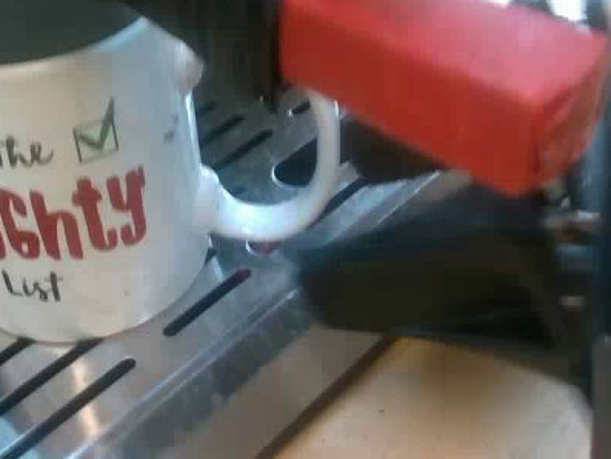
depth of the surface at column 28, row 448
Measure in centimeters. Roughly 25.0 cm from the viewpoint.
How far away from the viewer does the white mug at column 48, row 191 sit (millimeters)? I'd say 239 mm.
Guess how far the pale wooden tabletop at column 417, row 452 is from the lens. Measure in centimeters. Looks like 31.4 cm.
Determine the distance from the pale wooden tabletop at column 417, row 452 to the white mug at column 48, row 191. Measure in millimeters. About 152 mm apart.
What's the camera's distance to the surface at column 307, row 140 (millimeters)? Approximately 349 mm.
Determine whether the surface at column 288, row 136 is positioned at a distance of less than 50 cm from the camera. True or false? True
